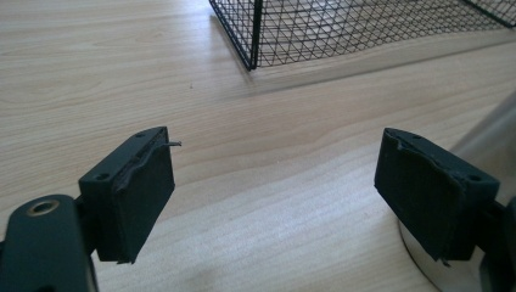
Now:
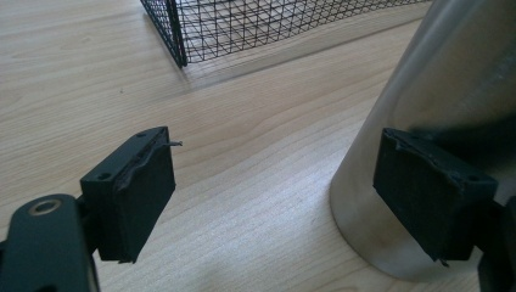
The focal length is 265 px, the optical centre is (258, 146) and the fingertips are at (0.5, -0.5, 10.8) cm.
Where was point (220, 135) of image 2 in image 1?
[287, 141]
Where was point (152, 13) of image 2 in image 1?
[222, 16]
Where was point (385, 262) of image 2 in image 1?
[452, 288]
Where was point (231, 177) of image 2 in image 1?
[298, 183]
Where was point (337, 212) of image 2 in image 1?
[404, 233]
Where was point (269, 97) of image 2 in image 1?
[334, 110]
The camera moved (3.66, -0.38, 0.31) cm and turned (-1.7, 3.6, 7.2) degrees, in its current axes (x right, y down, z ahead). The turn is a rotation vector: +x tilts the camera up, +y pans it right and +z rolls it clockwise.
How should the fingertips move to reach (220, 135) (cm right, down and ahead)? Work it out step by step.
Same point in image 1: (287, 141)
Lens distortion: small
With the camera's turn undone = (287, 141) rotated by (1.7, -3.6, -7.2) degrees = (269, 131)
Disparity in x = 269 - 220 = 49 px
Pixels from centre = 269 - 258 = 11 px
Depth = (focal length × move right - pixels from centre × move ahead) / disparity = (265 × 3.66 - 11 × 0.31) / 49 = (969.9 - 3.41) / 49 = 966.49 / 49 = 19.7 cm
Right of the camera = (x - centre x) × depth / focal length = (220 - 258) × 19.7 / 265 = -2.8 cm
Down from the camera = (y - centre y) × depth / focal length = (135 - 146) × 19.7 / 265 = -0.8 cm
From the fingertips = (right, down, depth) - fingertips = (-2.8, -0.8, 19.7) - (0.5, -0.5, 10.8) = (-3.3, -0.3, 8.9) cm
Between the fingers? no
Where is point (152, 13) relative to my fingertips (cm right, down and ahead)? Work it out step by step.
Same point in image 1: (222, 16)
Lens distortion: small
With the camera's turn undone = (222, 16) rotated by (1.7, -3.6, -7.2) degrees = (187, 11)
Disparity in x = 187 - 152 = 35 px
Pixels from centre = 187 - 258 = -71 px
Depth = (focal length × move right - pixels from centre × move ahead) / disparity = (265 × 3.66 - (-71) × 0.31) / 35 = (969.9 - (-22.01)) / 35 = 991.91 / 35 = 28.3 cm
Right of the camera = (x - centre x) × depth / focal length = (152 - 258) × 28.3 / 265 = -11.3 cm
Down from the camera = (y - centre y) × depth / focal length = (13 - 146) × 28.3 / 265 = -14.2 cm
From the fingertips = (right, down, depth) - fingertips = (-11.3, -14.2, 28.3) - (0.5, -0.5, 10.8) = (-11.8, -13.7, 17.5) cm
Between the fingers? no
